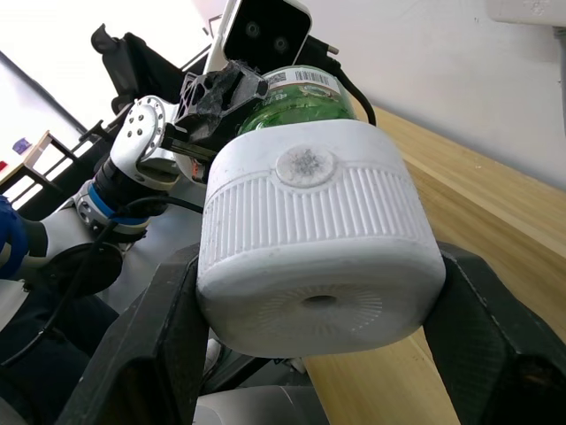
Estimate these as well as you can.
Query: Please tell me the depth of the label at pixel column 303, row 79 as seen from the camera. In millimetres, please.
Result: 120
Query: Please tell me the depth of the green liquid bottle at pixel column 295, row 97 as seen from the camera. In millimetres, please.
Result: 111
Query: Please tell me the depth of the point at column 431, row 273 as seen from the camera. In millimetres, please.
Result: 71
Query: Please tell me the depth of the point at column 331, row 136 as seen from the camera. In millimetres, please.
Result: 82
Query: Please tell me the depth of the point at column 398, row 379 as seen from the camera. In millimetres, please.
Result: 288
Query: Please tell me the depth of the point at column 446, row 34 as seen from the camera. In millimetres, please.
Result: 335
